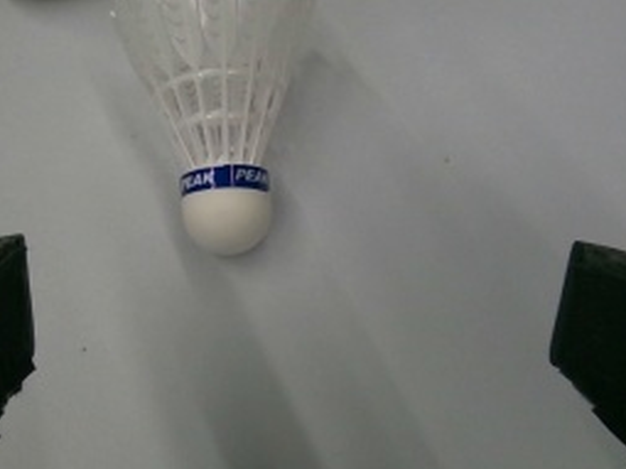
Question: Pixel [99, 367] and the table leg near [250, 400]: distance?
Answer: not in frame

Question: Check whether the distance from the camera to pixel [509, 357] exceeds 190mm. Reply YES or NO.
Answer: NO

